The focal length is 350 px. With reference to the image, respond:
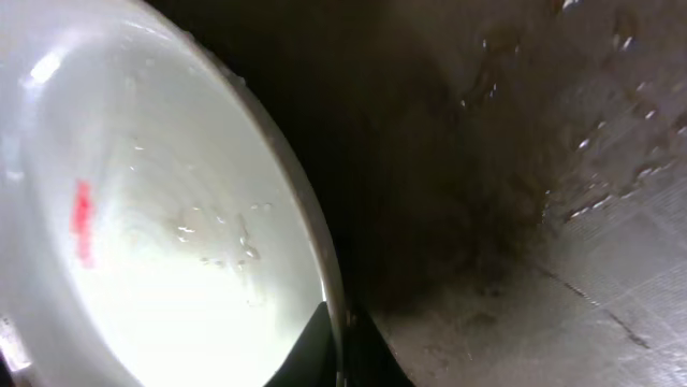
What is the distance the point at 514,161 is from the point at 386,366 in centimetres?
4.8

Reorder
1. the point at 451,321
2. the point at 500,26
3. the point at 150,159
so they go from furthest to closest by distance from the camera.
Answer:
the point at 150,159 → the point at 451,321 → the point at 500,26

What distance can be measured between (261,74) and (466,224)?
0.066 meters

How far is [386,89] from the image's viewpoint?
0.263 ft

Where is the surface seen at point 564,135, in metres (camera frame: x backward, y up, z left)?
(-0.067, 0.011, -0.043)

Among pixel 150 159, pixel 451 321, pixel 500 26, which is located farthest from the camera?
pixel 150 159

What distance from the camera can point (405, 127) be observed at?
0.266 feet

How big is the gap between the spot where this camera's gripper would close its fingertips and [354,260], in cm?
1.7

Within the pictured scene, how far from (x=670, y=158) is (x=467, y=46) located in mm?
41

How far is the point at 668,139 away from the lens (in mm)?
60

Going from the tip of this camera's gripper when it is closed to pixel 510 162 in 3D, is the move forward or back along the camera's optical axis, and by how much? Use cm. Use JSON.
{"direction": "back", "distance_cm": 2.2}

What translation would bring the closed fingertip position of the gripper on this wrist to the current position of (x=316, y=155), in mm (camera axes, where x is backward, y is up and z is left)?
(0, 45, 6)

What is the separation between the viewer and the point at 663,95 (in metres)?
0.059

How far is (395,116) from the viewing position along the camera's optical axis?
81 millimetres

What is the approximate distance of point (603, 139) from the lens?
6.4 cm

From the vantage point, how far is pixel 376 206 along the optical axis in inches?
3.58

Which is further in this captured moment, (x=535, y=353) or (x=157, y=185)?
(x=157, y=185)

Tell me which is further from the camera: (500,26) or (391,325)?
(391,325)

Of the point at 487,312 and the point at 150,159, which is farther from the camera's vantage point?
the point at 150,159

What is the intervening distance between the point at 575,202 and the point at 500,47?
0.112ft

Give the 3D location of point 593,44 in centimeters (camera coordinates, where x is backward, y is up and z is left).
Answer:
(-6.1, 2.6, -4.5)

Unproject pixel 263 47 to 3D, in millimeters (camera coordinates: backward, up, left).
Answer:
(-93, 38, 20)

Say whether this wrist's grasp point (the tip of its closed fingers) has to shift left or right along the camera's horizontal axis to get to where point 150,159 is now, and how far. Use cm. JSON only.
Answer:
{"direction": "left", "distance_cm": 6.7}

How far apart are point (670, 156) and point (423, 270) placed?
0.176 feet

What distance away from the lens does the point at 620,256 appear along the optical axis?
6.8 centimetres

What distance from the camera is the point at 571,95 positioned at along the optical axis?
0.211 feet

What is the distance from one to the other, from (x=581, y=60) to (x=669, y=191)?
0.093ft
